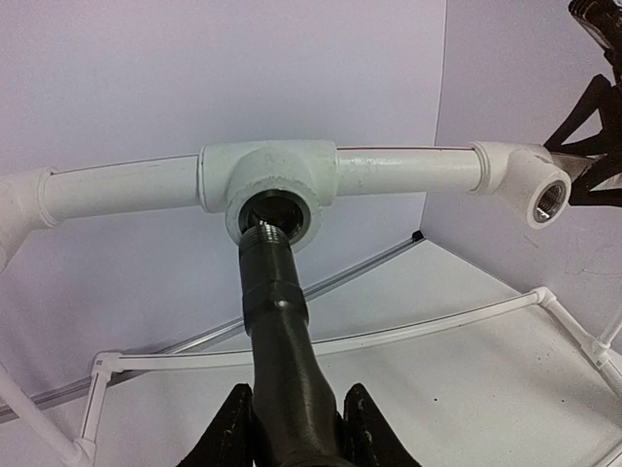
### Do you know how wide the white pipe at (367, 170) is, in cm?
2.2 cm

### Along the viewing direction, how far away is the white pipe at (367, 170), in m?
0.153 m

